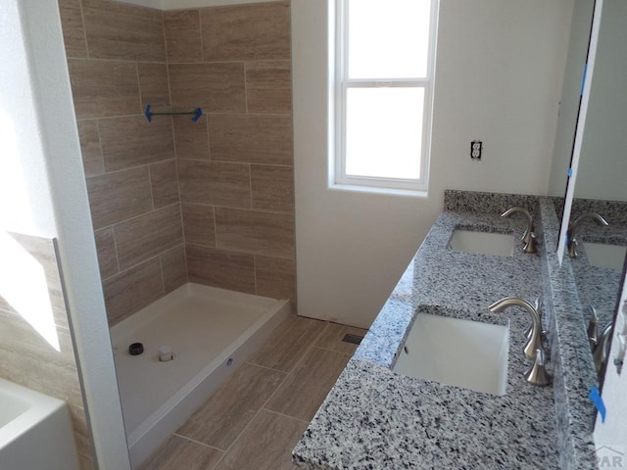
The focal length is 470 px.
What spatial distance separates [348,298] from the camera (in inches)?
123

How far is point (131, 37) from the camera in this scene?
2842mm

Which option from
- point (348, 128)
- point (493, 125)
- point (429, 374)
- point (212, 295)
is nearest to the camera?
point (429, 374)

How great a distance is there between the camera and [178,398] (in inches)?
90.0

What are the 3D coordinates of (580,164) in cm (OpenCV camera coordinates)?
(78, -20, 136)

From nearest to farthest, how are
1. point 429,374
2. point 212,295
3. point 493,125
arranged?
point 429,374 < point 493,125 < point 212,295

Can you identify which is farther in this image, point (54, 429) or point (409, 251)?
point (409, 251)

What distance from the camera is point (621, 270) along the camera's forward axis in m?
0.84

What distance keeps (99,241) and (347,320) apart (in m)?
1.65

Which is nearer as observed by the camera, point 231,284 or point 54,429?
point 54,429

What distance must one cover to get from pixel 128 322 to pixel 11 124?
1838 millimetres

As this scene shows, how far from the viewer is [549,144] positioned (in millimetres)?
2375

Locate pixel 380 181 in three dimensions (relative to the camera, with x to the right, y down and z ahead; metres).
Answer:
(0.43, -0.34, 2.95)

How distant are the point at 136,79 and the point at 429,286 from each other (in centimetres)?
226

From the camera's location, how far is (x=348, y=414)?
3.51 feet

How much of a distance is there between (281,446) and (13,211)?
1.46m

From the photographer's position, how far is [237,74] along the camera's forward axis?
296cm

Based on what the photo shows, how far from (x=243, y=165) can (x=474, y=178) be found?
4.83 ft

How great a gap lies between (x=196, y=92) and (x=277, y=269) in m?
1.31

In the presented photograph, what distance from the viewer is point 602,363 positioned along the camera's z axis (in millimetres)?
861

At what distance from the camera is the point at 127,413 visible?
2350mm

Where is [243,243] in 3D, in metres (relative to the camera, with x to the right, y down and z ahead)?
(-0.50, 0.06, 3.30)
